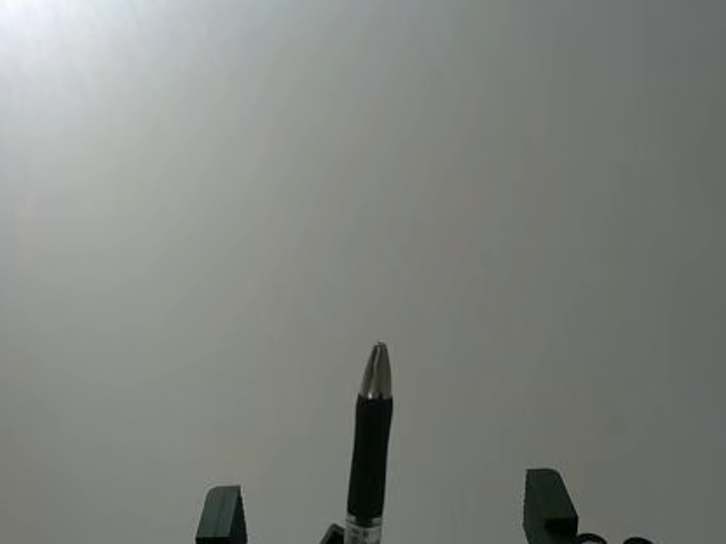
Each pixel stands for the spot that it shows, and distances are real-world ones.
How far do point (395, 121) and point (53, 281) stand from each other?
37.0cm

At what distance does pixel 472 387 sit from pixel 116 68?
1.249 ft

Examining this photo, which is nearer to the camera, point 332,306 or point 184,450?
point 332,306

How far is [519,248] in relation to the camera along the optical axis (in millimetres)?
379

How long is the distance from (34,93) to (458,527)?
51.2cm

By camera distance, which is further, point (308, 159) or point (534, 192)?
point (308, 159)

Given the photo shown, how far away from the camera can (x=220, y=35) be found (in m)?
0.492

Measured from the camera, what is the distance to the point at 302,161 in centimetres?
45.9

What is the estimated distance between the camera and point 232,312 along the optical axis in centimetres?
49.8

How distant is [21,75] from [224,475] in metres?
0.401

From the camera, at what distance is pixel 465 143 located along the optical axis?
0.397 metres

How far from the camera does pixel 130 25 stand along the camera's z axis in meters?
0.542

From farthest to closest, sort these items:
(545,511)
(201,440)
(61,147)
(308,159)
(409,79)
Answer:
(61,147) → (201,440) → (308,159) → (409,79) → (545,511)

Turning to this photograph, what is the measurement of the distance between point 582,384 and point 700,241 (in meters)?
0.092

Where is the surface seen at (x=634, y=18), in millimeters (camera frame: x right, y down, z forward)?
(136, -127, 345)

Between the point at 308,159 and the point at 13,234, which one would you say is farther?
the point at 13,234

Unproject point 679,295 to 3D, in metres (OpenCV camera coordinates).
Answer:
(0.154, 0.012, 0.331)

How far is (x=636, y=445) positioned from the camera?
0.340 m

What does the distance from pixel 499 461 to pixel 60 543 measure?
1.536 ft

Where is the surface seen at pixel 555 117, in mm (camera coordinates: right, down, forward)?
(103, -82, 369)

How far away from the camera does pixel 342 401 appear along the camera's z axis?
445mm

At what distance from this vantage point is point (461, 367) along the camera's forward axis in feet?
1.301

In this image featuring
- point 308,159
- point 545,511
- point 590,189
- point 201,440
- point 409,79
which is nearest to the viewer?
point 545,511
